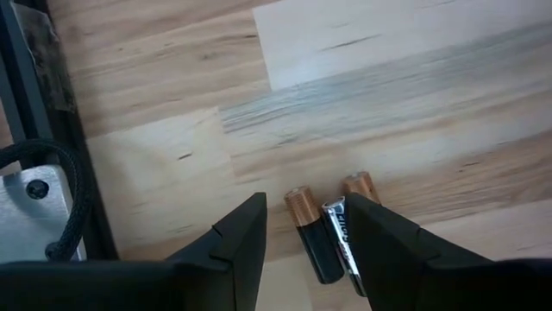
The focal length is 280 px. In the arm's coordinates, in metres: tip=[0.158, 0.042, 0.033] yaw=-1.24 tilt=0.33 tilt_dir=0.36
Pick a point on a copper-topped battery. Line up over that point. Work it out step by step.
Copper-topped battery: pixel (357, 182)
Going straight down, the gripper lands at: (300, 197)
Offset right in the image ≈ 0.027 m
Offset up in the image ≈ 0.007 m
Image right, in the arm's axes = (cos(yaw), sin(yaw)) = (cos(-1.24), sin(-1.24)) = (0.325, -0.946)
Image up, in the arm's axes = (-sin(yaw), cos(yaw)) = (0.946, 0.325)
Move = offset right × image right + offset up × image up = 0.027 × (0.325, -0.946) + 0.007 × (0.946, 0.325) = (0.015, -0.023) m
New position = tip + move = (0.158, 0.042) + (0.015, -0.023) = (0.173, 0.019) m
Length of the move = √(0.015² + (-0.023)²) = 0.027 m
Lined up before the move (within 0.02 m)? 0.027 ≥ 0.02, so no
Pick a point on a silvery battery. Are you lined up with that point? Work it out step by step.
Silvery battery: pixel (332, 207)
Going straight down, the gripper lands at: (300, 197)
Offset right in the image ≈ 0.015 m
Offset up in the image ≈ -0.005 m
Image right, in the arm's axes = (cos(yaw), sin(yaw)) = (cos(-1.24), sin(-1.24)) = (0.325, -0.946)
Image up, in the arm's axes = (-sin(yaw), cos(yaw)) = (0.946, 0.325)
Move = offset right × image right + offset up × image up = 0.015 × (0.325, -0.946) + (-0.005) × (0.946, 0.325) = (0.000, -0.016) m
New position = tip + move = (0.158, 0.042) + (0.000, -0.016) = (0.158, 0.026) m
Length of the move = √(0.000² + (-0.016)²) = 0.016 m
Lined up (within 0.02 m)? 0.016 < 0.02, so yes
